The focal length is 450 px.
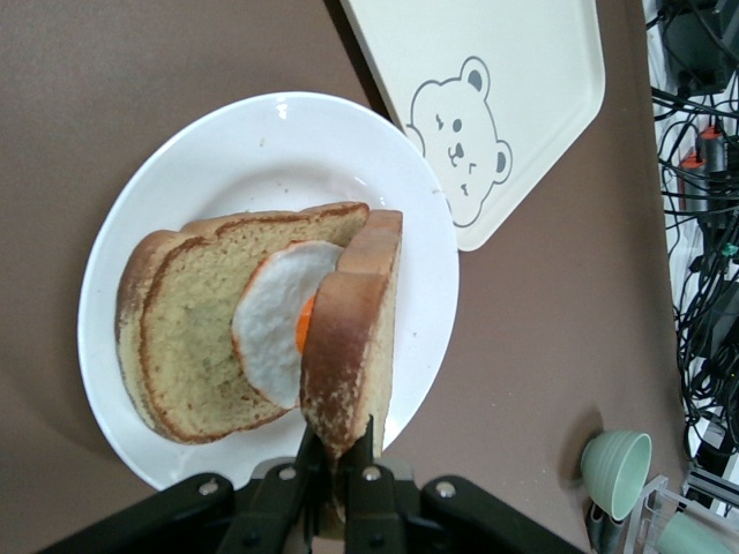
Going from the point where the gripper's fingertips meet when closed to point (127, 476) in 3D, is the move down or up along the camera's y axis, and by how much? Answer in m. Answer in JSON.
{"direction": "down", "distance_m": 0.042}

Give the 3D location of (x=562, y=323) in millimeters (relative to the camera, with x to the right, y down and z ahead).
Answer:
(215, 51, 504)

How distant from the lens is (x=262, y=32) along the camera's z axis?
23.3 centimetres

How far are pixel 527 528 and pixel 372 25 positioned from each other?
0.276m

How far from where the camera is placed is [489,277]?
0.398 metres

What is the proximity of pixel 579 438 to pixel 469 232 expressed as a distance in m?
0.391

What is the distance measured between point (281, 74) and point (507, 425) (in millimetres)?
396

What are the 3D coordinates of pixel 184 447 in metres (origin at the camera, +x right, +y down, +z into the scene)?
(-0.092, 0.083, 0.218)

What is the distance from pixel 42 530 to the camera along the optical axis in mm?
208

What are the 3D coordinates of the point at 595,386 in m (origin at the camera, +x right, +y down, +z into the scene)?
(0.299, 0.144, 0.595)

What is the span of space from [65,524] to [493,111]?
1.251 feet

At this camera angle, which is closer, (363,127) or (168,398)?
(168,398)

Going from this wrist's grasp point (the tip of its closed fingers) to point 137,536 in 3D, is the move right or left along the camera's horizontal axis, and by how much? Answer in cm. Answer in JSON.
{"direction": "left", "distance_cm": 3.9}

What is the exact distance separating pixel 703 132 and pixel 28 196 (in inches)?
32.56

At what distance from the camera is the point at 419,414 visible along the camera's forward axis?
0.372 metres

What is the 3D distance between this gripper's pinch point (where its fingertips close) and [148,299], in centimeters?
9.7

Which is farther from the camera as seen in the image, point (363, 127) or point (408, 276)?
point (408, 276)

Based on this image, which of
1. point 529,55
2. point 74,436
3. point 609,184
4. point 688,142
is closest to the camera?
point 74,436

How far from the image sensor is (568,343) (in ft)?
1.709

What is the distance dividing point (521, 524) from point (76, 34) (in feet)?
0.775

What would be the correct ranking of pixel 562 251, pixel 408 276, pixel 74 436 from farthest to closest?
1. pixel 562 251
2. pixel 408 276
3. pixel 74 436

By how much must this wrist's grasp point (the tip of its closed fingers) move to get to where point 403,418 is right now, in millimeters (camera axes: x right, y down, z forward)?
(33, 37, 147)

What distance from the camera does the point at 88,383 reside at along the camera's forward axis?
181mm

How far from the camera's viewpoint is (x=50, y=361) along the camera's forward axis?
0.197m

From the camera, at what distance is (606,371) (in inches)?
24.00

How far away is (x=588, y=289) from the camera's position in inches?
20.82
